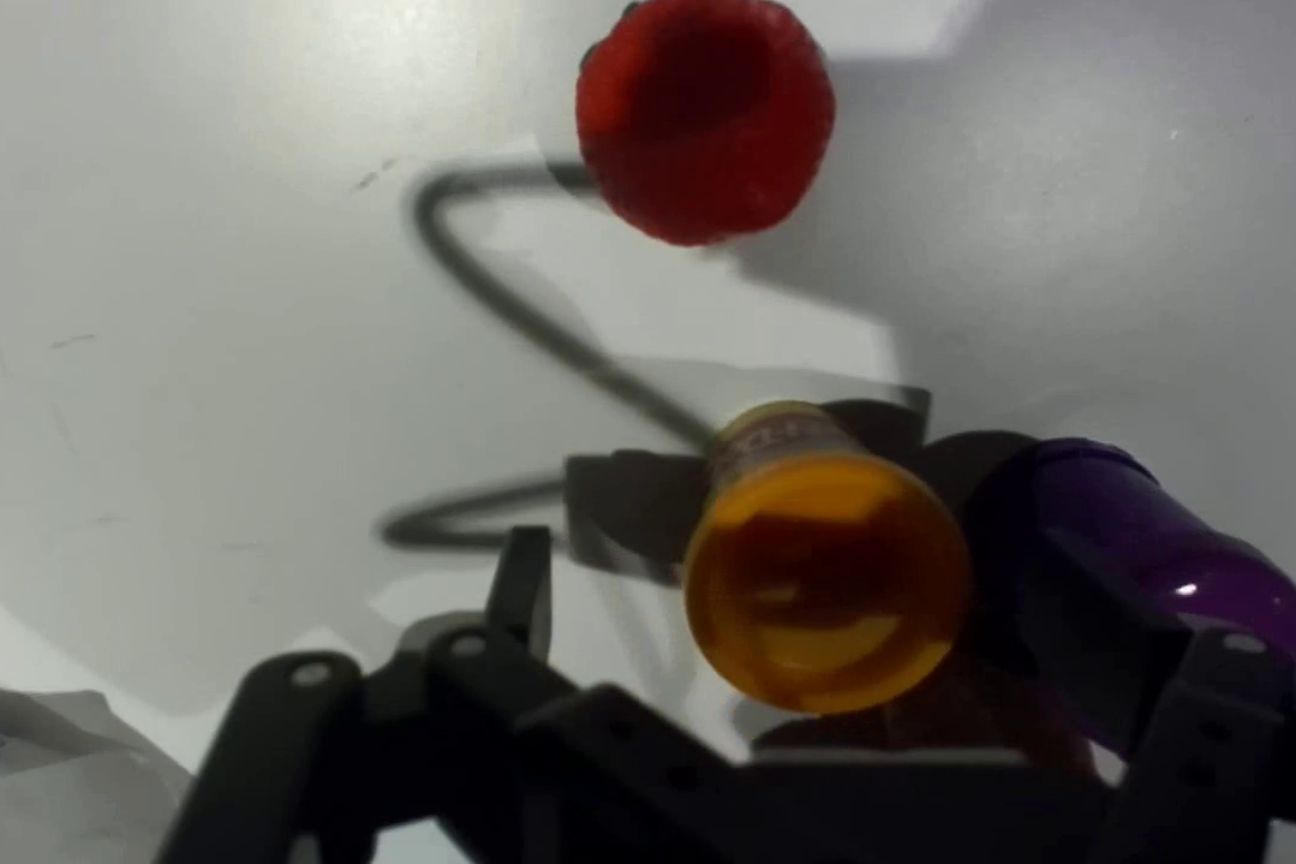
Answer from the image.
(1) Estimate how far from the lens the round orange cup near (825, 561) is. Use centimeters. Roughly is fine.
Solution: That's 16 cm.
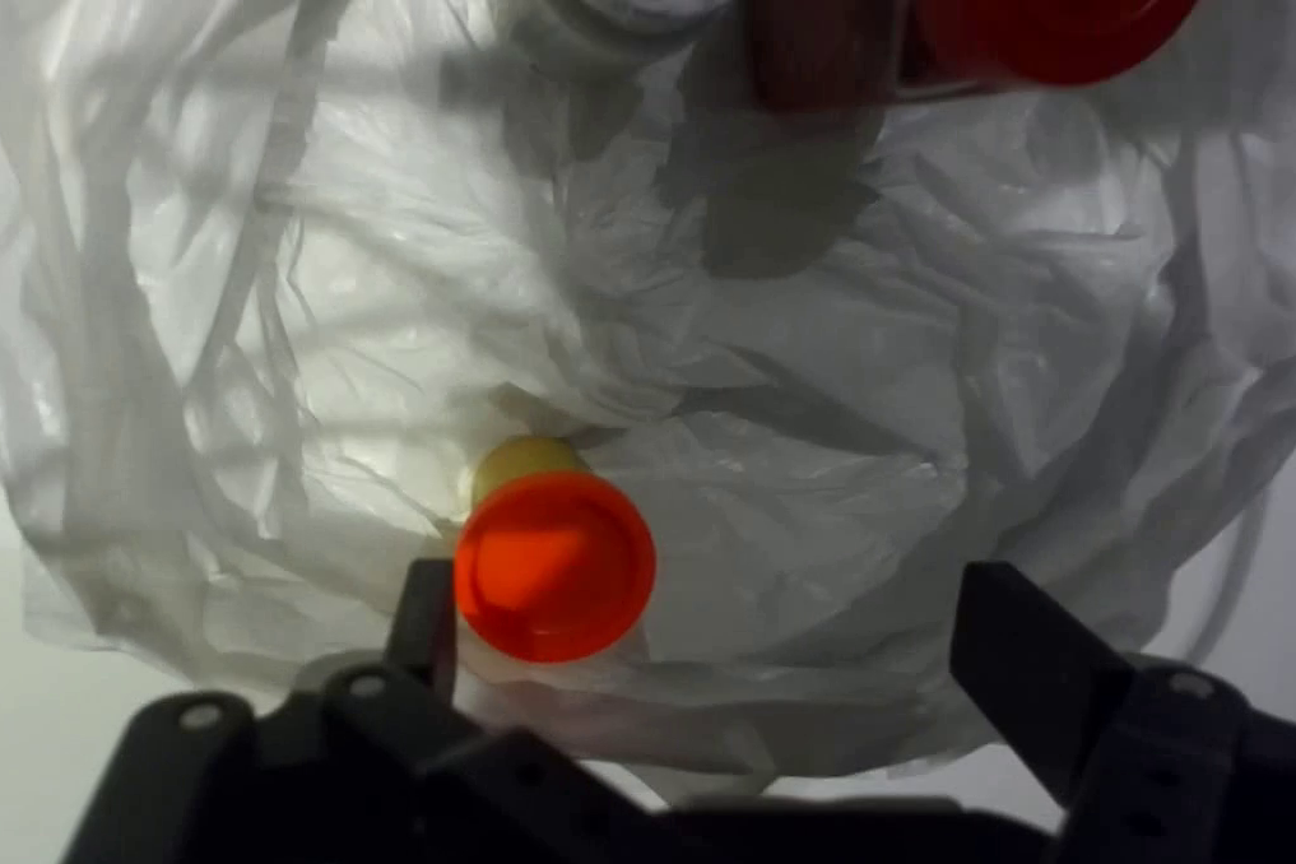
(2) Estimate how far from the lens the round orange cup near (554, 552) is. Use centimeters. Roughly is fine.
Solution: That's 23 cm.
